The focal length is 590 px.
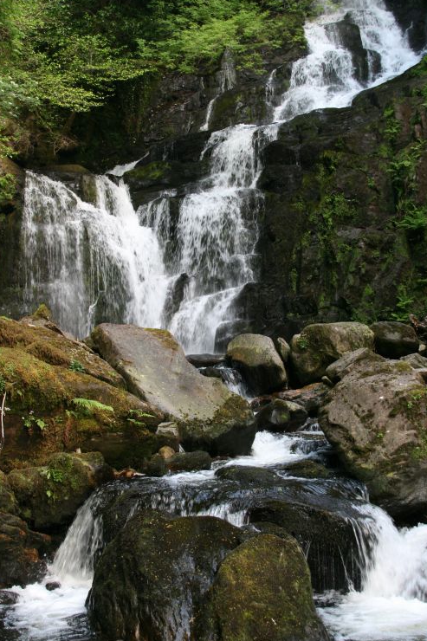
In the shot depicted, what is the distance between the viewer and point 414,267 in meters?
15.2

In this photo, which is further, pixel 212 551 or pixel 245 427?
pixel 245 427

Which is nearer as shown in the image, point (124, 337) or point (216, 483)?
point (216, 483)

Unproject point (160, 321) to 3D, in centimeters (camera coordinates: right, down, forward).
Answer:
(-153, 4, 1704)

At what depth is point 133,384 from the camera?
9699mm

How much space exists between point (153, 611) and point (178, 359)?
6187mm

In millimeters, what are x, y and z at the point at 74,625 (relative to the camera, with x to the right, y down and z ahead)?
(-1267, 2790, 5409)

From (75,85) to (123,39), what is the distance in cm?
455

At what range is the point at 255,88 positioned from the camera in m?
23.6

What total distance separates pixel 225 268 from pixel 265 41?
14.0 metres

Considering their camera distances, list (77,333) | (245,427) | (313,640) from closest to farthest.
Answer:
(313,640)
(245,427)
(77,333)

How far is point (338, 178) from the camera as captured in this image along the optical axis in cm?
1712

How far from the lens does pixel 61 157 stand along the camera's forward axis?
887 inches

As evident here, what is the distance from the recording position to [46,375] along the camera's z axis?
804 cm

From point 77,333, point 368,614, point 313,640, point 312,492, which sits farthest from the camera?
point 77,333

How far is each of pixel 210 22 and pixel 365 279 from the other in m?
17.1

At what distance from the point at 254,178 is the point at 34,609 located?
51.2 ft

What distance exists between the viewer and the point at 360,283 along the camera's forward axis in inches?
613

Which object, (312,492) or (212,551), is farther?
(312,492)

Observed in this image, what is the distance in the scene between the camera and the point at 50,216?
17.4 meters

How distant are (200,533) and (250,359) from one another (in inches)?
294

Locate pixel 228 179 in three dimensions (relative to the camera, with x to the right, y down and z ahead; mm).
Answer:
(489, -4677, 19507)

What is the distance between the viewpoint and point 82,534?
6880 mm
